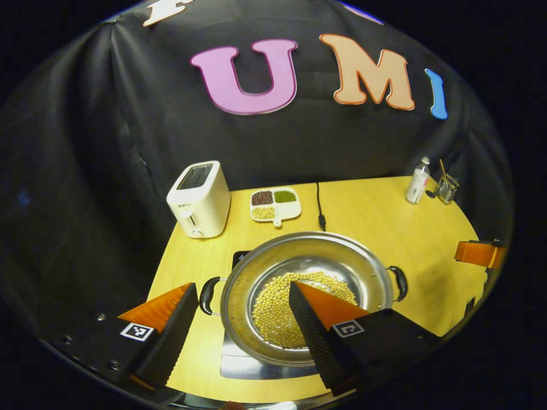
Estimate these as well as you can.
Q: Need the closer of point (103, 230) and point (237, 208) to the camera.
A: point (103, 230)
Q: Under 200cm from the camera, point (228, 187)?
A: yes
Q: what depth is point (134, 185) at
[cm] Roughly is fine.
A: ~46cm
